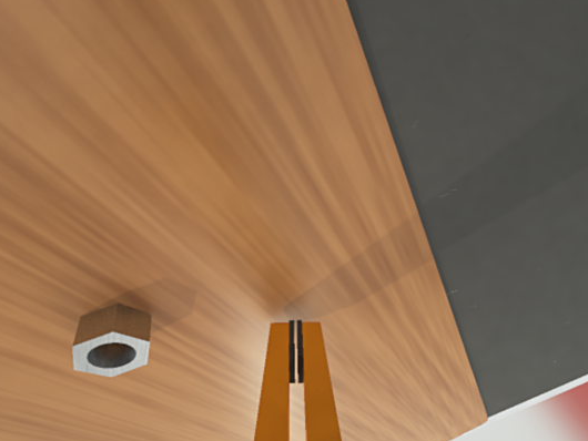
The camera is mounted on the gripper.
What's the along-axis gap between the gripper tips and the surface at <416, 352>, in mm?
35
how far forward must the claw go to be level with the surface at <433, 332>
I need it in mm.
33
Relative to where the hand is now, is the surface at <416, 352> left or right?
right
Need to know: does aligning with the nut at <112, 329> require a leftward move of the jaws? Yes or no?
Yes
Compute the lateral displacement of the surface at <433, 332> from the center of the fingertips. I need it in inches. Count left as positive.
-2.7
